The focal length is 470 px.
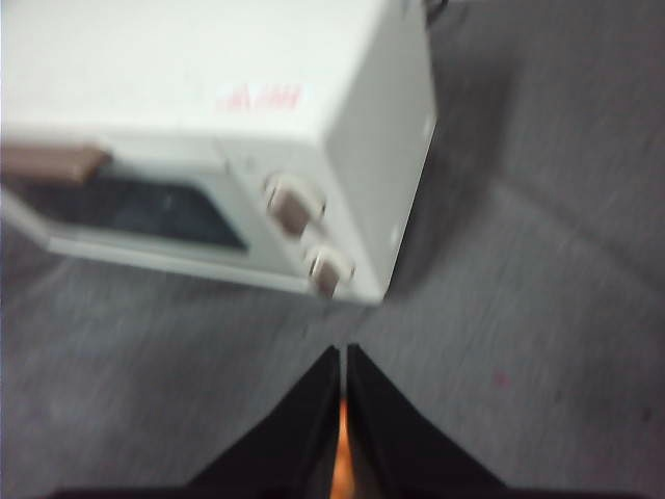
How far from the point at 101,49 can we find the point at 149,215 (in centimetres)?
12.1

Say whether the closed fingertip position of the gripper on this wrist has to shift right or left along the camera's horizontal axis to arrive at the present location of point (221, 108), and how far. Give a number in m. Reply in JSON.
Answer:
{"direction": "left", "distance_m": 0.063}

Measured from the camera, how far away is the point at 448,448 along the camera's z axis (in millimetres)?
75

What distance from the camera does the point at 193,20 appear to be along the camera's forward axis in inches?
12.12

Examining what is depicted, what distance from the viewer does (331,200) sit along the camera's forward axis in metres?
0.259

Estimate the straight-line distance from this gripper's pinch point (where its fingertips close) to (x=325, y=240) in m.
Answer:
0.180

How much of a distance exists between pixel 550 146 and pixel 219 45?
1.040ft

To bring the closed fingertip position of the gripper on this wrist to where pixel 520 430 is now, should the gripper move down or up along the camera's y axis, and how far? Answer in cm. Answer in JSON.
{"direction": "down", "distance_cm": 9.3}

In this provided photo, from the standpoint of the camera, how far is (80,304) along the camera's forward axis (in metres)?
0.468

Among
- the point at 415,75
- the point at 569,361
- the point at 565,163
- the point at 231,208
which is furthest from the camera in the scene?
the point at 565,163

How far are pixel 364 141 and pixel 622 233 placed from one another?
245 millimetres

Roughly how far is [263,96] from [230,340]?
23.4cm

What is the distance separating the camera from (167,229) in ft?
1.246

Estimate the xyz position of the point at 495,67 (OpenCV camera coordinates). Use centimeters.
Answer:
(17.2, -20.2, 52.6)

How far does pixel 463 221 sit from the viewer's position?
421 millimetres

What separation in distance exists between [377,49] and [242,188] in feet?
0.372

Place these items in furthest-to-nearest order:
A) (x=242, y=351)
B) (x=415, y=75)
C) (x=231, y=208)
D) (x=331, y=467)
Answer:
(x=242, y=351) > (x=415, y=75) > (x=231, y=208) > (x=331, y=467)

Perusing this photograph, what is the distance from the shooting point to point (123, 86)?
0.280m

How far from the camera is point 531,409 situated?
32.2 centimetres

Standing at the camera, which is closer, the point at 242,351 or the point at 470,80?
the point at 242,351

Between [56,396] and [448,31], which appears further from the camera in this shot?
[448,31]

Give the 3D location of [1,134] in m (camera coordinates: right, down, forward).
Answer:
(-0.225, -0.075, 0.311)

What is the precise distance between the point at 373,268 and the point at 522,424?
0.145 metres

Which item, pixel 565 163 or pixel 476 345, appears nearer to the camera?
pixel 476 345

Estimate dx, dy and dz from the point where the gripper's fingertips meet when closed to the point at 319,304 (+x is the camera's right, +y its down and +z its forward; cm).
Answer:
(-2.0, 1.9, 28.4)

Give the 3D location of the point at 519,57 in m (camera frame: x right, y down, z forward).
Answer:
(0.199, -0.213, 0.526)

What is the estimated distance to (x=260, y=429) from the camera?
8.1cm
